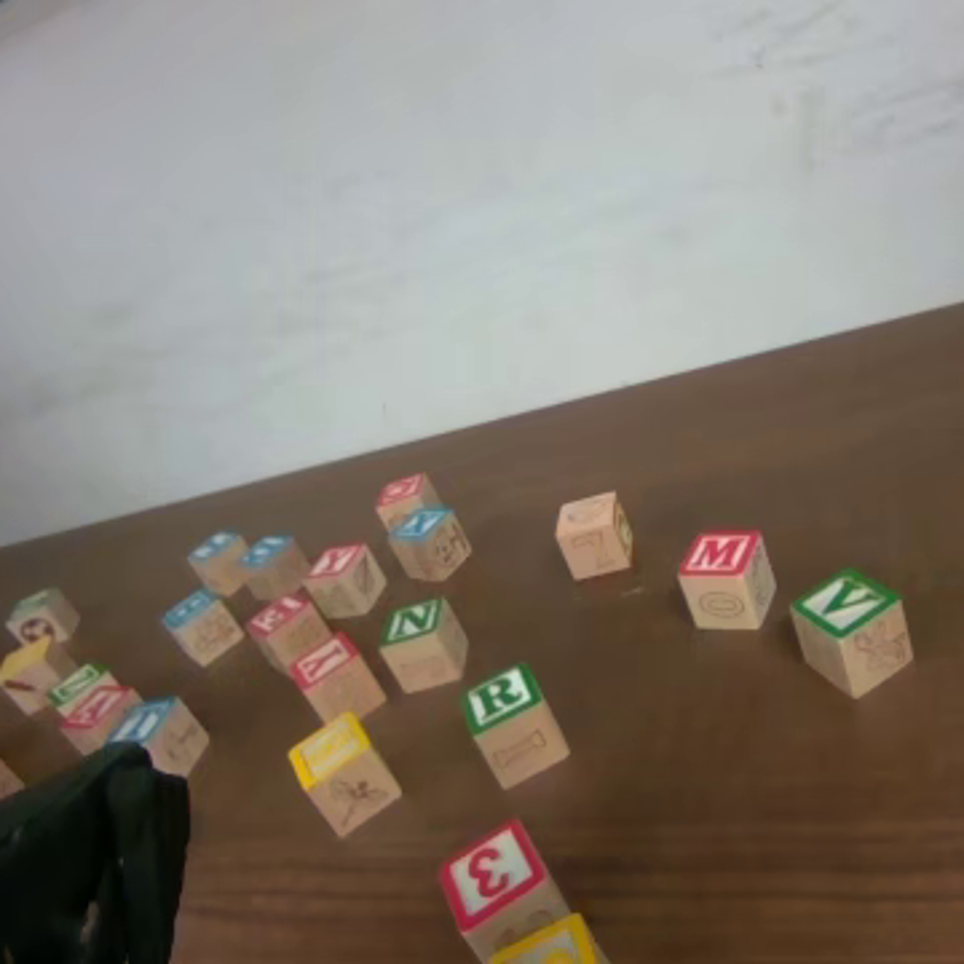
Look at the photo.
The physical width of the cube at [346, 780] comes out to 3 cm.
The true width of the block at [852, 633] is 4 cm.
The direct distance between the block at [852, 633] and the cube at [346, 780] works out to 21 cm.
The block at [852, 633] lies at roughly 31 cm from the camera.
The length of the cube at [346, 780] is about 4 cm.
